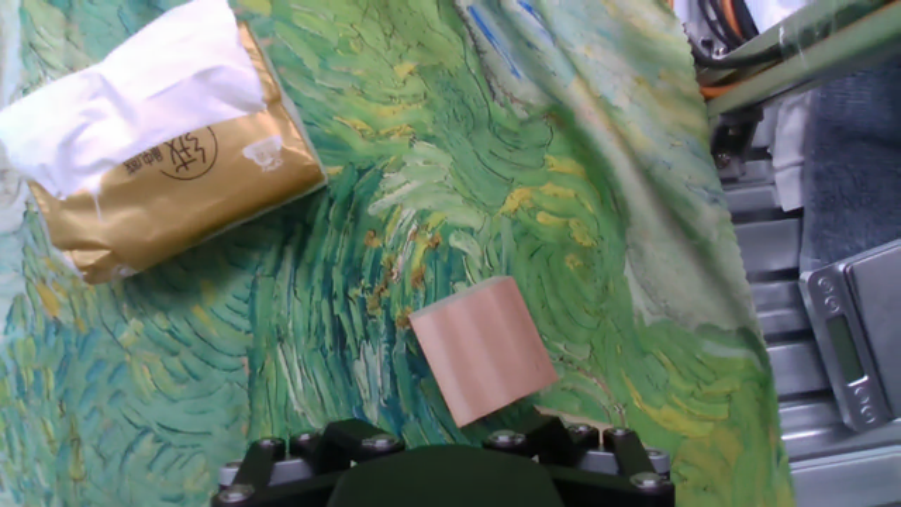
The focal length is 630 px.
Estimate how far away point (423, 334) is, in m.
0.328
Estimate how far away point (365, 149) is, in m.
0.383
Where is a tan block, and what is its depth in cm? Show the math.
Pixel: (476, 331)
Edges: (459, 294), (508, 403)
Size in pixels = √((508 - 459)² + (403 - 294)²) = 120 px
Actual size ≈ 6.2 cm
Depth = focal length × actual size / size in pixels = 630 × 6.2 / 120 = 32.5 cm
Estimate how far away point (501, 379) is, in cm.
33.0
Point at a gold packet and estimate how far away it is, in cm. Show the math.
Pixel: (240, 166)
Edges: (51, 239), (290, 100)
Size in pixels = √((290 - 51)² + (239 - 100)²) = 276 px
Actual size ≈ 13.5 cm
Depth = focal length × actual size / size in pixels = 630 × 13.5 / 276 = 30.8 cm
